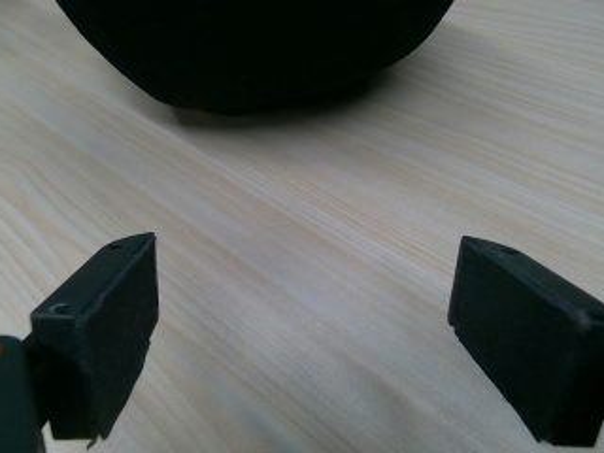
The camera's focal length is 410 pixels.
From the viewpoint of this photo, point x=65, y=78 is 0.22 m away.
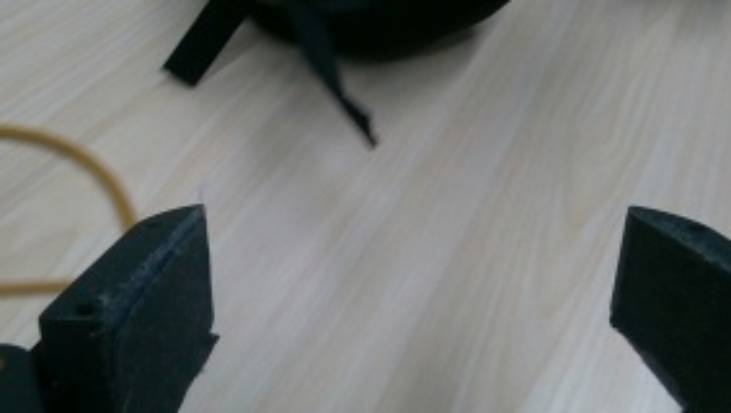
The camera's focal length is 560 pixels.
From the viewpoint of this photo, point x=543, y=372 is 0.19 m away.
